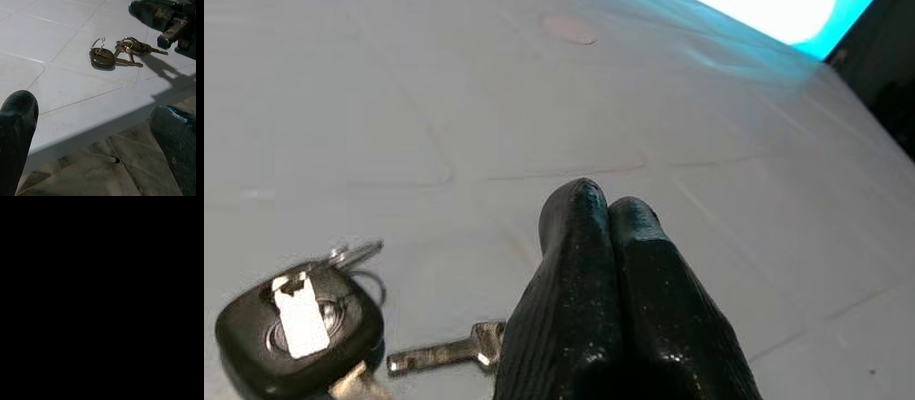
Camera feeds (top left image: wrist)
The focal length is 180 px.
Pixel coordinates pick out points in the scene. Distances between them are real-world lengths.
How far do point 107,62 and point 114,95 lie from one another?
0.168ft

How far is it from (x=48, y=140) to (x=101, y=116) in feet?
0.192

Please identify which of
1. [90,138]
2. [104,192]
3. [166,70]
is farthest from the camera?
[104,192]

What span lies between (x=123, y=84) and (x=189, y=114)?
14.6 cm

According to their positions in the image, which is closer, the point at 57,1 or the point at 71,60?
the point at 71,60

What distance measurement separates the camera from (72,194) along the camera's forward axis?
81.2 centimetres

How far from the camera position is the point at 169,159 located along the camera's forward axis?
87 mm

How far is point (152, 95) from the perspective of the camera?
0.225 m

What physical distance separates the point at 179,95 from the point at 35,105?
0.663 ft

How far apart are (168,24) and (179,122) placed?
14.0 centimetres

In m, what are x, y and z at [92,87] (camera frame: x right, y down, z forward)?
(-0.007, -0.013, 0.213)

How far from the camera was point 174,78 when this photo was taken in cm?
25.7

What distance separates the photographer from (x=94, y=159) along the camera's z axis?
91.3 cm

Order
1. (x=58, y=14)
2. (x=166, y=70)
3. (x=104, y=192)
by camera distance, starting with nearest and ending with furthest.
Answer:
(x=166, y=70) < (x=58, y=14) < (x=104, y=192)

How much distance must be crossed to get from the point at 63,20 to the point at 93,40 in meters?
0.075

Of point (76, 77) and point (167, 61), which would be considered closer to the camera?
point (76, 77)

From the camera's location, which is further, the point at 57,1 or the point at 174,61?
the point at 57,1

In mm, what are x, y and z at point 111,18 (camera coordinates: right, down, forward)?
(26, -156, 360)

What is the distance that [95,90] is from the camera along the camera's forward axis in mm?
210

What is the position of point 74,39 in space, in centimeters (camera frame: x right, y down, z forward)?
(-3.5, -8.8, 27.5)

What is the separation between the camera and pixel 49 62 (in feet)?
0.744

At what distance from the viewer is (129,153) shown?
3.202ft

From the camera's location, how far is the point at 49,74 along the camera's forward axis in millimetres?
211
